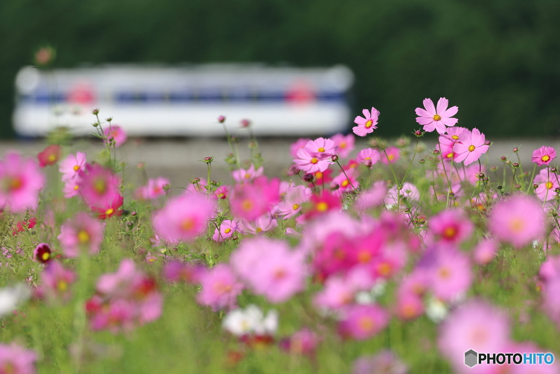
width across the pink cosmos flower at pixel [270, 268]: 3 inches
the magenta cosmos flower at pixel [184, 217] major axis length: 3 inches
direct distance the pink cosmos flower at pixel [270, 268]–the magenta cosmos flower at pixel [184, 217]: 5 inches
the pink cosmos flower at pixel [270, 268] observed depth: 37 inches
